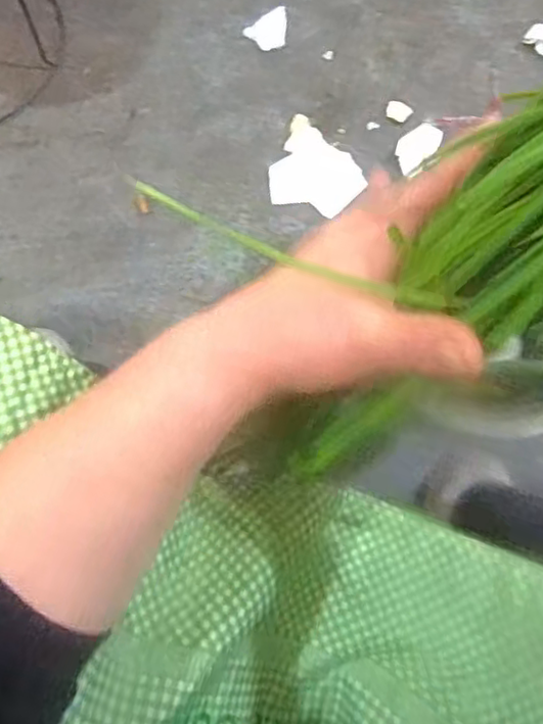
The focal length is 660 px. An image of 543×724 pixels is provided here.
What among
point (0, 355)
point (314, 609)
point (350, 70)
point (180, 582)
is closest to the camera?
point (0, 355)

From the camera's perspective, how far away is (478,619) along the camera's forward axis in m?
0.458

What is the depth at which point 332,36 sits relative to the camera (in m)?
0.987

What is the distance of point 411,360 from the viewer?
25.4 centimetres

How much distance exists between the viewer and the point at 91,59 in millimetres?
942

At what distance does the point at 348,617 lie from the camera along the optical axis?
0.499 meters

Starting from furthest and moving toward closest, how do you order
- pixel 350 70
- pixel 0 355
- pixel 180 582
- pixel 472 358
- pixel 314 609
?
pixel 350 70, pixel 314 609, pixel 180 582, pixel 0 355, pixel 472 358

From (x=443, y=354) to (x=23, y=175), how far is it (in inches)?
32.79

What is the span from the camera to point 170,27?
0.969m

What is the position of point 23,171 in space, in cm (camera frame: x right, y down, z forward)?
(-36.4, -27.9, 91.1)

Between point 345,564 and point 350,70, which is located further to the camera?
point 350,70

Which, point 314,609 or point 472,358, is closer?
point 472,358

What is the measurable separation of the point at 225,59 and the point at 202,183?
0.217 meters

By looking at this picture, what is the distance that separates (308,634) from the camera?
0.501 meters

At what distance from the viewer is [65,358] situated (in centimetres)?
38.1

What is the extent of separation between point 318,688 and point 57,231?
656 mm

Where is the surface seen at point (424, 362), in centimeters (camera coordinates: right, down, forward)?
(5.5, -0.3, 25.0)

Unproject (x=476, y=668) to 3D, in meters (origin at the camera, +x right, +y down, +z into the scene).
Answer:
(0.117, 0.169, 0.450)

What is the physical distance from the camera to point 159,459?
291 millimetres

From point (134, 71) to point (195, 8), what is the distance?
0.156 meters

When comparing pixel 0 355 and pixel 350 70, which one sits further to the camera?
pixel 350 70

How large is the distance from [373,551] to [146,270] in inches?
20.55

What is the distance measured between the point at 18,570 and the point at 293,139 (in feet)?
2.579
